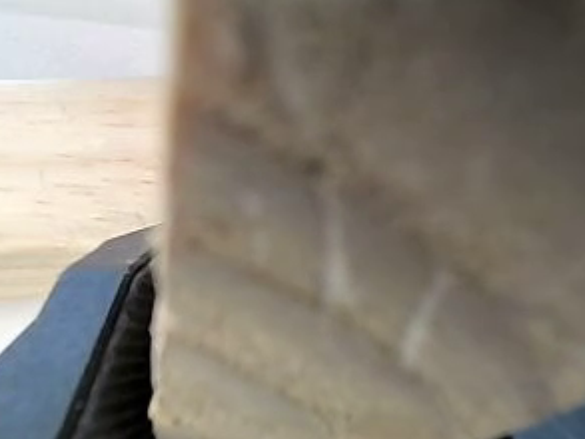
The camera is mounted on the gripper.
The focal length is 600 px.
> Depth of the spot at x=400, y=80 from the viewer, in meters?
0.045 meters.
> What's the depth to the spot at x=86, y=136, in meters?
0.111 meters.
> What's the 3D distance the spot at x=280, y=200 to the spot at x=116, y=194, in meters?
0.062 meters.
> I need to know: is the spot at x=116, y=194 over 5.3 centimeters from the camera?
Yes.
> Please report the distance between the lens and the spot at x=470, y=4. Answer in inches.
1.6 inches.
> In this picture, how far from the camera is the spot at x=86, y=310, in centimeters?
6.6 centimeters.
